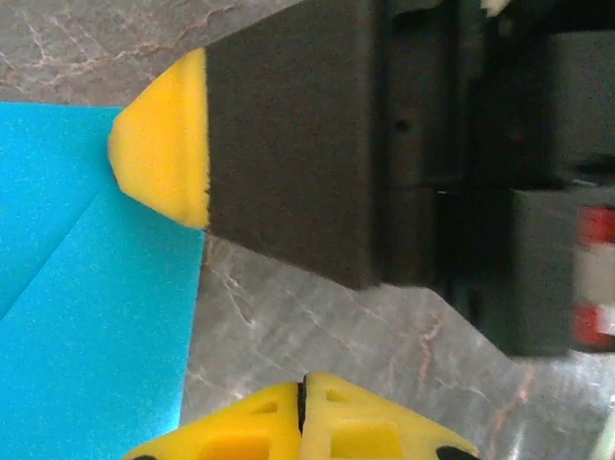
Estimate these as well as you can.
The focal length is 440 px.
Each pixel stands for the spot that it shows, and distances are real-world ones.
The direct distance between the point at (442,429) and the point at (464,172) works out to 46 millimeters.
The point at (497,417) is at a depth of 207 millimeters.
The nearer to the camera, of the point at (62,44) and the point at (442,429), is the point at (442,429).
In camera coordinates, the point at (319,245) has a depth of 83 millimeters.
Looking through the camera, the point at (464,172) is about 85 millimeters away.
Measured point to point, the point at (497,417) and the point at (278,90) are 194 millimeters apart.
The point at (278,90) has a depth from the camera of 82 millimeters.
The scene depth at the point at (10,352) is 95 millimeters.
